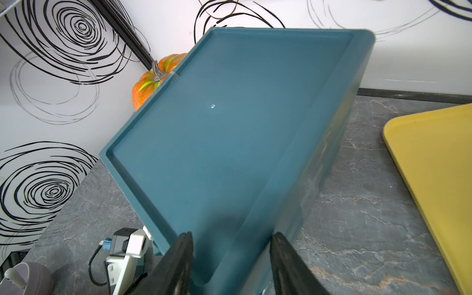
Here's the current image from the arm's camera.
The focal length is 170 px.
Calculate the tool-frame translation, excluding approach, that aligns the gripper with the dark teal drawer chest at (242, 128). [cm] right 0.8 centimetres / up 4.4 centimetres
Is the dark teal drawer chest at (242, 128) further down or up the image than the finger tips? up
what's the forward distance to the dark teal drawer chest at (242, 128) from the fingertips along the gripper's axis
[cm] 5.4 centimetres
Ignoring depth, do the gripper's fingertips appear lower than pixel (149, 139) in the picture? yes
